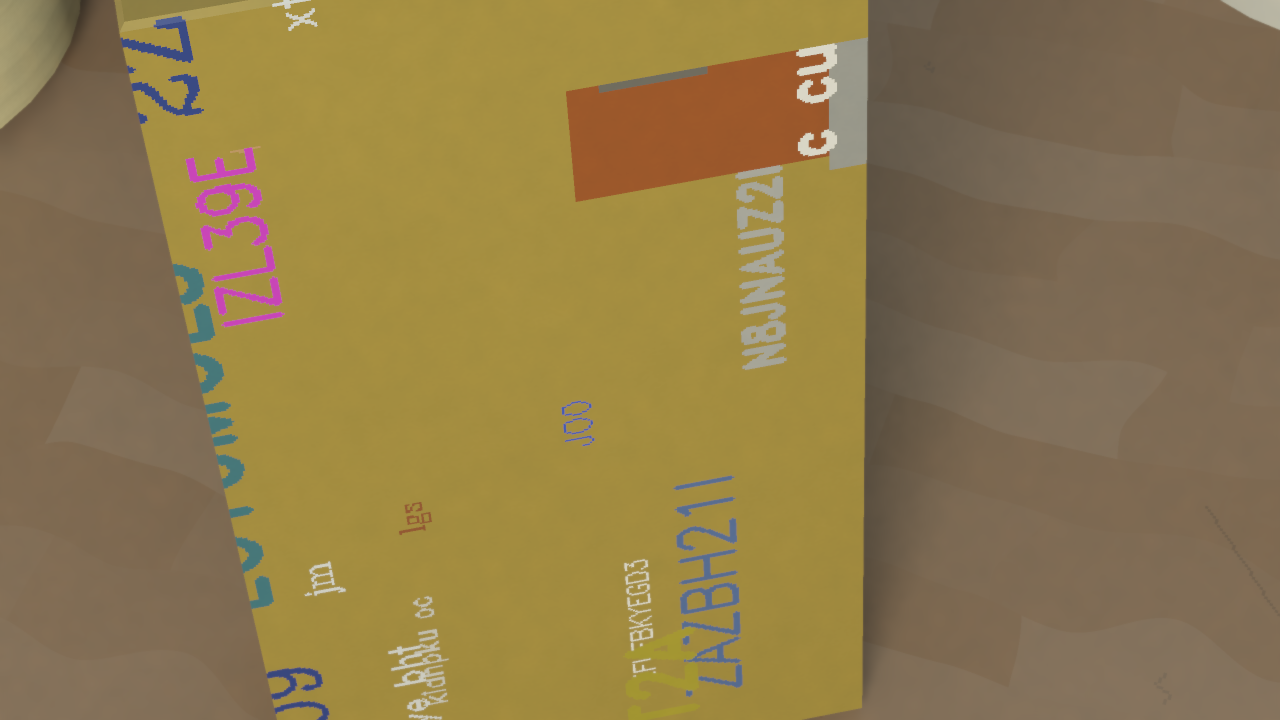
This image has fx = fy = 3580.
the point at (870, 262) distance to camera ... 0.619 m
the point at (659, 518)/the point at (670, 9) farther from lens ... The point at (659, 518)
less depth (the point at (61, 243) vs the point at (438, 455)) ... The point at (438, 455)
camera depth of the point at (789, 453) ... 0.506 m
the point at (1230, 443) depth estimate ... 0.592 m
